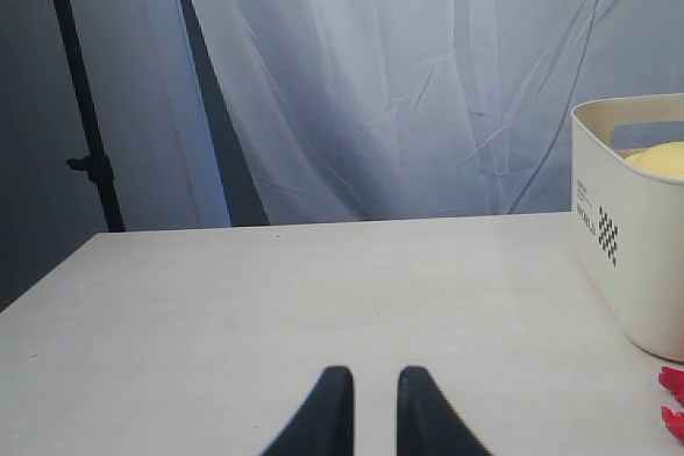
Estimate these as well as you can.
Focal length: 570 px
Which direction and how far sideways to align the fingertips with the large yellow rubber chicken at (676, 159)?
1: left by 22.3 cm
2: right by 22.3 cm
2
